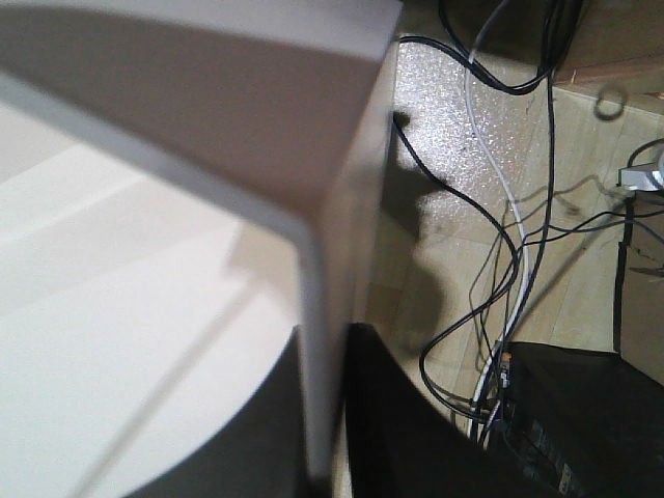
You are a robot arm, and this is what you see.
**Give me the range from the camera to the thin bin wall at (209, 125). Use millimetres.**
95 millimetres

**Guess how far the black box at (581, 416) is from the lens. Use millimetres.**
650 millimetres

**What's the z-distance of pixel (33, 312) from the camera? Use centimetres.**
27 centimetres

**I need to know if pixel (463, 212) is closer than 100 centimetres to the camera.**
yes

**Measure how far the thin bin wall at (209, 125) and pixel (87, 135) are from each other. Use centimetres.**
3 centimetres

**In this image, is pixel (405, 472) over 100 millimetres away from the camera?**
no

